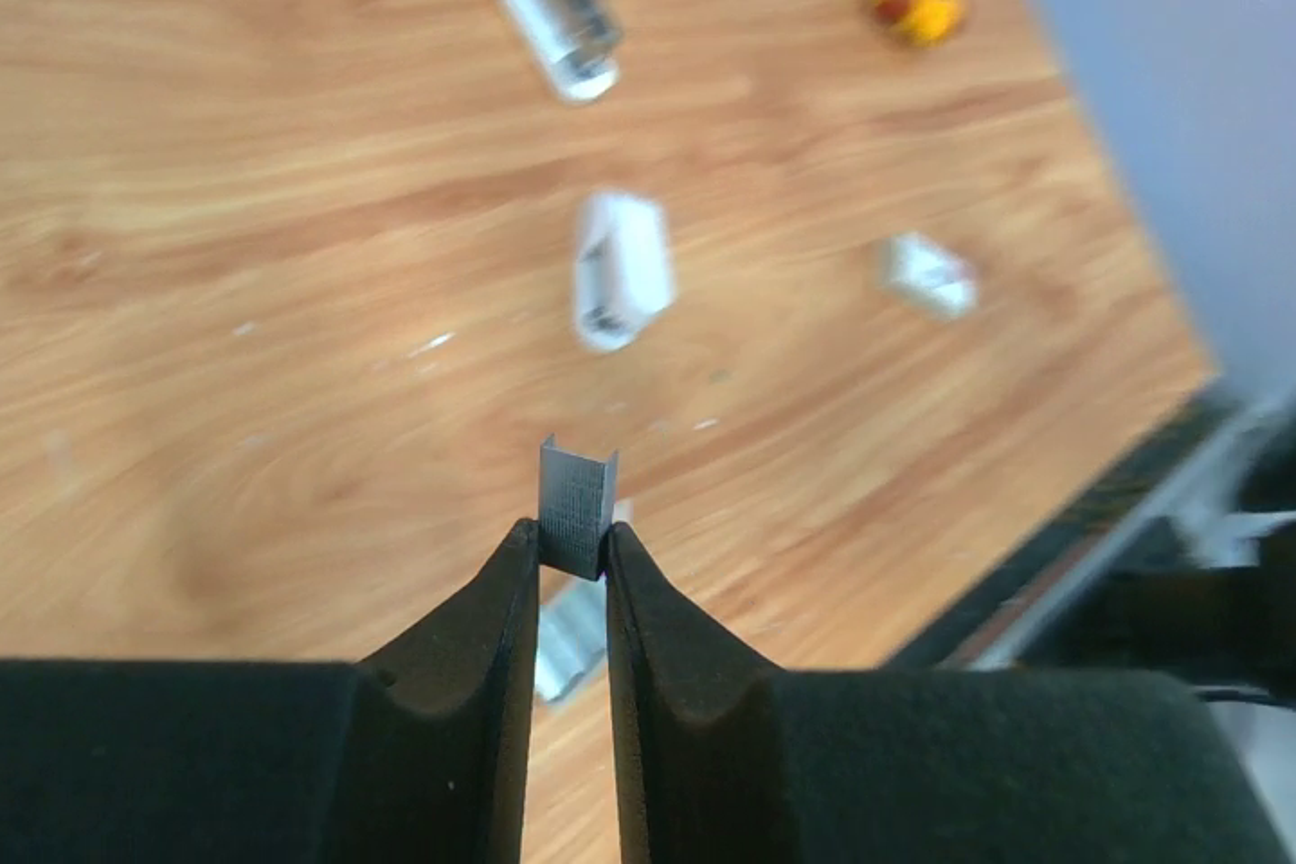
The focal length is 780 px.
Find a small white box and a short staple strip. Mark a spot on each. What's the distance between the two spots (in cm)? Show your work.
Small white box: at (621, 267), depth ≈ 30.5 cm
Short staple strip: at (578, 490), depth ≈ 13.5 cm
Difference in the image plane ≈ 7.8 cm
Depth difference = 30.5 - 13.5 = 17.0 cm
Distance = sqrt(difference in the image plane^2 + depth difference^2) = sqrt(7.8^2 + 17.0^2) = 18.7 cm
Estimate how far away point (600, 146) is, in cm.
36.4
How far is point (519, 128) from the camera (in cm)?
34.5
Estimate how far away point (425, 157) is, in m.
0.32
